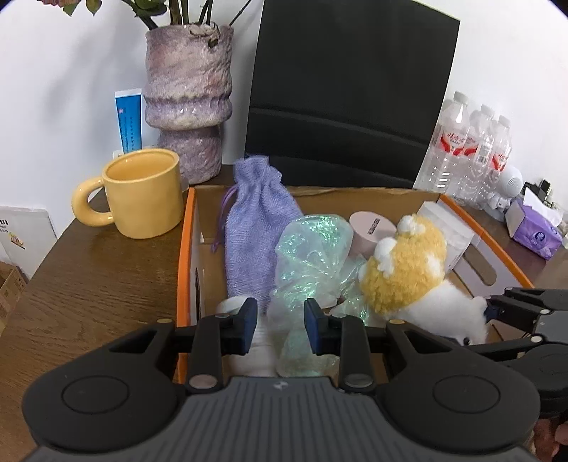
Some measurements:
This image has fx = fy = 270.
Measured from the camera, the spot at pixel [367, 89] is 28.3 cm away.
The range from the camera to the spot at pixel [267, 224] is 22.7 cm.
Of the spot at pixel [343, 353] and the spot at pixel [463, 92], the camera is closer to the spot at pixel [343, 353].
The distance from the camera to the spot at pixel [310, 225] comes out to 21.8 cm.
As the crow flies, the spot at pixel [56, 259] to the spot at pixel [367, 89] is 43.5 cm.
